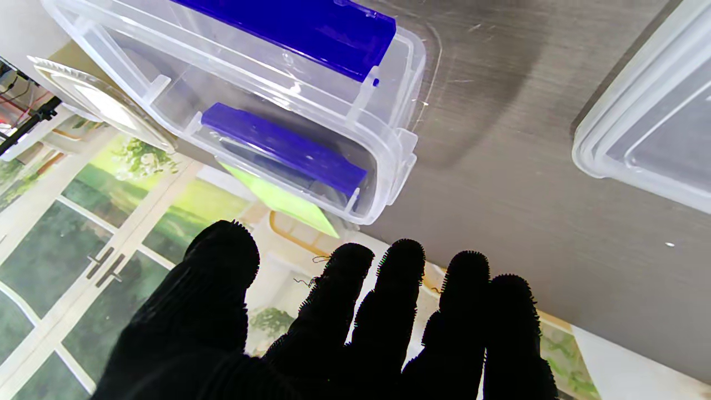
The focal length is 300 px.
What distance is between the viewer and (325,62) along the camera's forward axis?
0.123 metres

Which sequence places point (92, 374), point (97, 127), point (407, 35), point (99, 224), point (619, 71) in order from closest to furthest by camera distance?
point (619, 71), point (407, 35), point (92, 374), point (99, 224), point (97, 127)

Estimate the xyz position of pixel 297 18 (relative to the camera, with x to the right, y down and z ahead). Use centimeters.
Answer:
(-2.1, -8.0, 12.5)

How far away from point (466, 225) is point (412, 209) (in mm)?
61

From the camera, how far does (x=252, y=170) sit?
27.1 cm

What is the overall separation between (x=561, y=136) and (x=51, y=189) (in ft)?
3.327

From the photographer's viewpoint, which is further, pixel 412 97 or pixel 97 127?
pixel 97 127

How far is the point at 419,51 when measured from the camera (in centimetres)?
15.4

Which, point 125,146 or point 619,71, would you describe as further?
point 125,146

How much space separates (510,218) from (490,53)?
160mm

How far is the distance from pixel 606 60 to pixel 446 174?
133 mm

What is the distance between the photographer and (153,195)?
25.88 inches

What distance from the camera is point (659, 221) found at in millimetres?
177

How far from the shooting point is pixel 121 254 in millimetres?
596

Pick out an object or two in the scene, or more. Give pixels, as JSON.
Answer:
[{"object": "clear flat lid", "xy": [655, 123]}]

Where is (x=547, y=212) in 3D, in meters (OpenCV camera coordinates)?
(0.149, 0.000, 0.224)

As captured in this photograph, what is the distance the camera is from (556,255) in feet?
0.905

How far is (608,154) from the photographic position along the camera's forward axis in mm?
136
